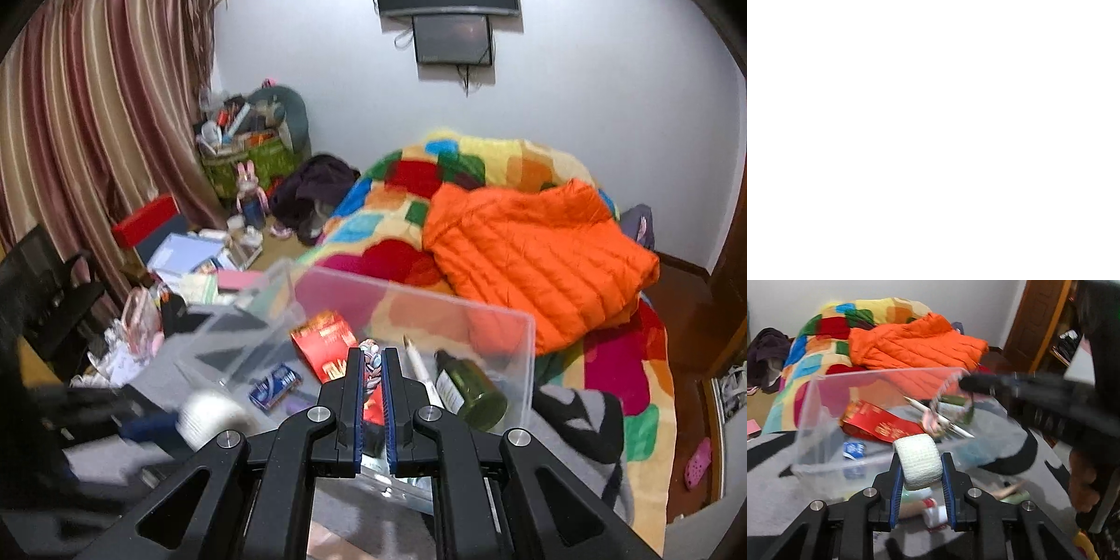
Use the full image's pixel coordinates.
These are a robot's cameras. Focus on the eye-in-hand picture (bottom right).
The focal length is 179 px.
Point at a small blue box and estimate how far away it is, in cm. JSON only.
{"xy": [854, 449], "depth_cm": 21.6}
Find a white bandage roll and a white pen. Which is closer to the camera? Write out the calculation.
White bandage roll: at (920, 461), depth ≈ 10.4 cm
White pen: at (940, 418), depth ≈ 27.9 cm
Comparison: 10.4 < 27.9
Closer to the camera: white bandage roll
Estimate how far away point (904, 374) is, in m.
0.276
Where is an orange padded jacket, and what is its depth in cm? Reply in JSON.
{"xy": [916, 345], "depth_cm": 55.2}
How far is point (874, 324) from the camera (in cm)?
74.0
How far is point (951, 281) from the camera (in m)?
1.439
